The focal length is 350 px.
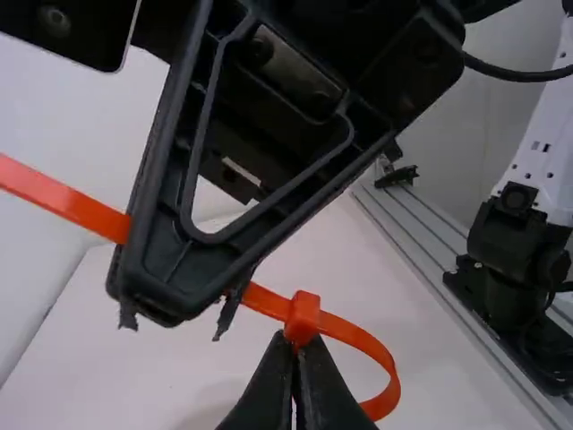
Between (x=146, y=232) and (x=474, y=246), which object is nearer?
(x=146, y=232)

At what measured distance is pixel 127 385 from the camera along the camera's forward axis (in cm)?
48.5

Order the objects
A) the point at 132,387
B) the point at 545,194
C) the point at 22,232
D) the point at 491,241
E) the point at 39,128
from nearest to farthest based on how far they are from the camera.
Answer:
the point at 545,194 < the point at 491,241 < the point at 132,387 < the point at 22,232 < the point at 39,128

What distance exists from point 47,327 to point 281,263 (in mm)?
439

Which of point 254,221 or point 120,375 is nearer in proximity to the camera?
point 254,221

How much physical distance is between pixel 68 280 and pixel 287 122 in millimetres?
859

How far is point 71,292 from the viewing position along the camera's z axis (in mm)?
714

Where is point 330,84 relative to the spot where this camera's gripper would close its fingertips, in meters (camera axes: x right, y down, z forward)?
(0.010, -0.072, 0.002)

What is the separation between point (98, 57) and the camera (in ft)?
0.394

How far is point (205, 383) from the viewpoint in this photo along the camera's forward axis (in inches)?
18.44

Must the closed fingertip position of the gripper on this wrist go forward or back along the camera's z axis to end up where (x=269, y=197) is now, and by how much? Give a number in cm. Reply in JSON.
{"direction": "back", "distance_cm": 1.8}

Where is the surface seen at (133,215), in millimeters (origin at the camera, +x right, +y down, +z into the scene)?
(-29, -1, 63)

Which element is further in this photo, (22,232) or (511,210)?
(22,232)

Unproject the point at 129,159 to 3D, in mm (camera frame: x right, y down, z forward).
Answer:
(-382, -135, 805)

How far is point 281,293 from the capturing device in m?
0.603

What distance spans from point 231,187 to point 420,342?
42.7 centimetres

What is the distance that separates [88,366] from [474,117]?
3.194ft

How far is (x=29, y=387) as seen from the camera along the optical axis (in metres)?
0.512

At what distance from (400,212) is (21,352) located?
28.98 inches

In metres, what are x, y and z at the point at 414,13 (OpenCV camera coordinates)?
(0.032, -0.054, 0.091)

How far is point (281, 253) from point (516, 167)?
1.477 ft

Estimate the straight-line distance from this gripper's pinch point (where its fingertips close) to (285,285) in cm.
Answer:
53.5

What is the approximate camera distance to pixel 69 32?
113 mm

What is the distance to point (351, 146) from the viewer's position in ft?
0.314

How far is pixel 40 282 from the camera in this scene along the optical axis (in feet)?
2.251

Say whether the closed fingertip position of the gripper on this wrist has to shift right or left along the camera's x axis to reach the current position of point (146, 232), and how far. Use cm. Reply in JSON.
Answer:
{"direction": "left", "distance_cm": 2.6}

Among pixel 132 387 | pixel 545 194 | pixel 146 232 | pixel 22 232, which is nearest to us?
pixel 146 232
